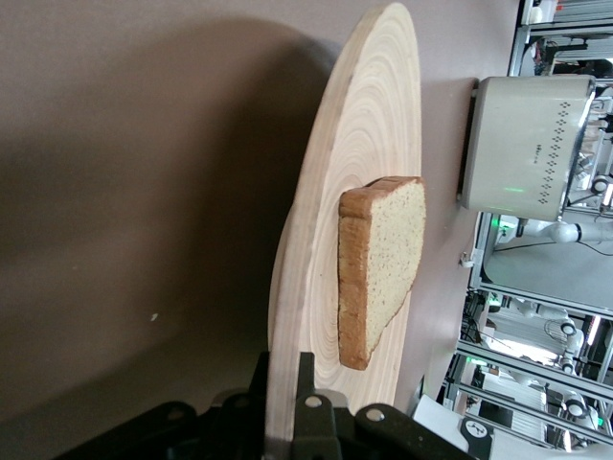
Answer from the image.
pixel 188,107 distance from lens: 14 cm
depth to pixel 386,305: 23 cm
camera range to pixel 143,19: 12 cm
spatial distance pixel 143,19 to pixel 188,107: 3 cm
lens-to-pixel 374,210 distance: 19 cm
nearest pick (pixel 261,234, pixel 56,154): pixel 56,154
